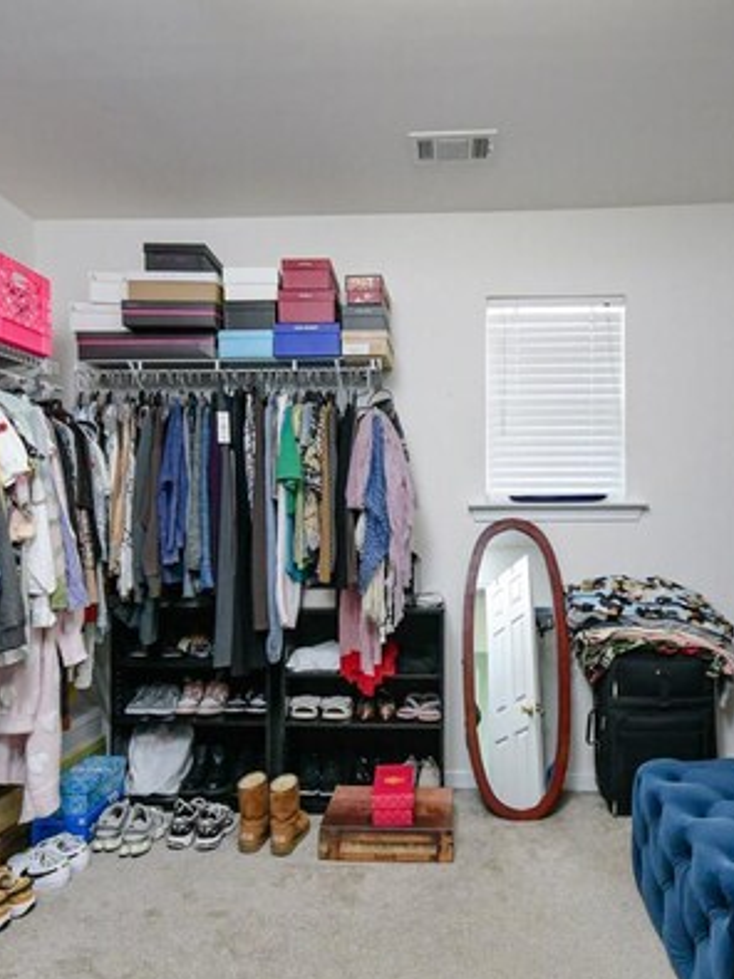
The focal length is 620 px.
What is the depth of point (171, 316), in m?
2.332
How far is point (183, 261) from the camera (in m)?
2.354
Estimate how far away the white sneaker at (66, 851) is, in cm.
209.0
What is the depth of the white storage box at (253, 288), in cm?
235.9
